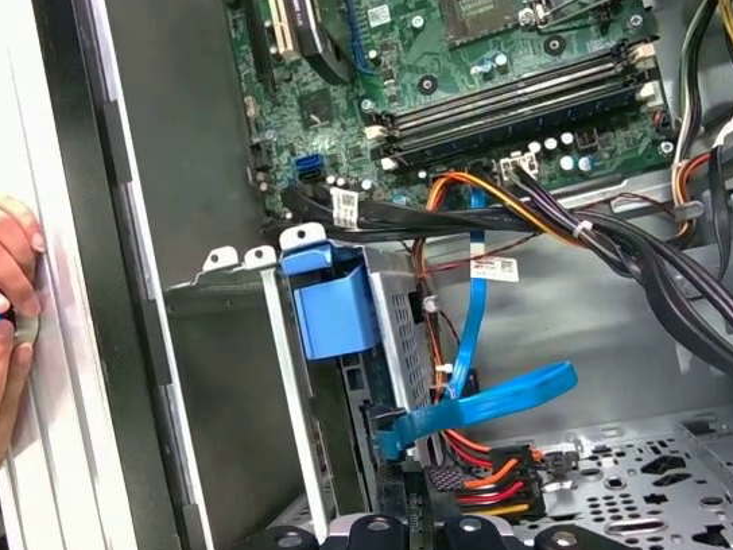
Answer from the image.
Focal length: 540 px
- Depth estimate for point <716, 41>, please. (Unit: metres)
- Depth: 0.286 metres.
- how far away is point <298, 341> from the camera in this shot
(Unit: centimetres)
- It's roughly 20.3 centimetres from the lens.
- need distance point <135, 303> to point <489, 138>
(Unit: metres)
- They're about 0.201 metres apart.
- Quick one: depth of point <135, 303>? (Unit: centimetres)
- Roughly 19.7 centimetres from the viewpoint.
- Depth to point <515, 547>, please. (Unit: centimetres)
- Depth: 10.9 centimetres.
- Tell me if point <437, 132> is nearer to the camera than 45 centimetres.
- yes
